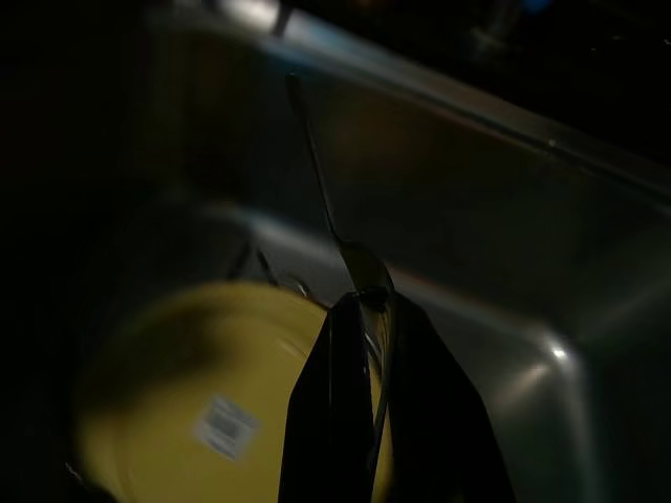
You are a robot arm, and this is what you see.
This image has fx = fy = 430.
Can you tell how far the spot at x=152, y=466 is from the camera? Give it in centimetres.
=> Around 23.8 centimetres
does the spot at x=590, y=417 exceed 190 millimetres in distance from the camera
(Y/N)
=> Y
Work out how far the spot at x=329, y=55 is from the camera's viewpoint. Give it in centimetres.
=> Around 34.1 centimetres
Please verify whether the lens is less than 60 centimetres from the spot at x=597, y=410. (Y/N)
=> Y
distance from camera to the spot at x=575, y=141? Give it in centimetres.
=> Around 33.6 centimetres
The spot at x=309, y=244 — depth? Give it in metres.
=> Around 0.440 metres
